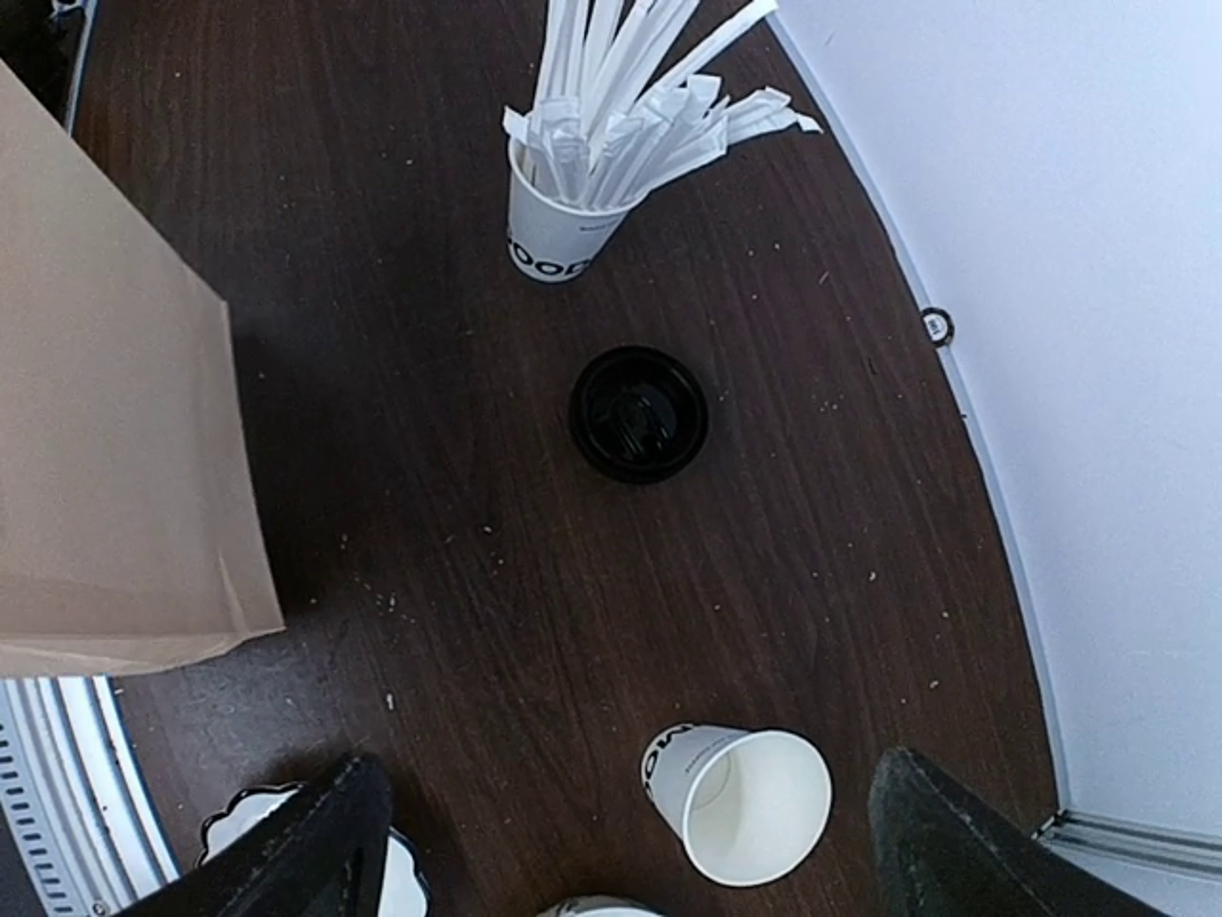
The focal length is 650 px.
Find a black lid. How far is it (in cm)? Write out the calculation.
Pixel: (638, 411)
Endpoints: (588, 366), (687, 464)
Size in the image = sqrt((687 - 588)**2 + (464 - 366)**2) = 139 px
Physical size ~ 8.9 cm
Distance = focal length * physical size / size in the image = 650 * 8.9 / 139 = 41.6 cm
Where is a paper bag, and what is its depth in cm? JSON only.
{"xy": [134, 562], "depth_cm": 19.6}
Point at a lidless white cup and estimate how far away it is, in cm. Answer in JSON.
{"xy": [766, 812], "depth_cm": 30.9}
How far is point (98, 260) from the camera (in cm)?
20.7
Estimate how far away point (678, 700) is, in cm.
40.9
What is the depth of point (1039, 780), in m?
0.485
